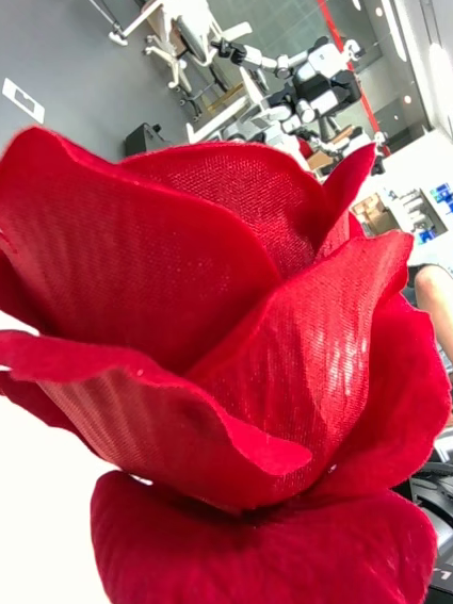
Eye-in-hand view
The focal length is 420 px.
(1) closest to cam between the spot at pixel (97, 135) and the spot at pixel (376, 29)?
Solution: Between the spot at pixel (97, 135) and the spot at pixel (376, 29), the lens is nearest to the spot at pixel (97, 135).
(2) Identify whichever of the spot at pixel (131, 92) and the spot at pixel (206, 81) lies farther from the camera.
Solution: Of the spot at pixel (131, 92) and the spot at pixel (206, 81), the camera is farther from the spot at pixel (206, 81).
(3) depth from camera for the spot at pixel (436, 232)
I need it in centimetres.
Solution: The spot at pixel (436, 232) lies at roughly 535 cm from the camera.
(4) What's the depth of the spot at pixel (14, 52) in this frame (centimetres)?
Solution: From the lens, the spot at pixel (14, 52) is about 227 cm away.
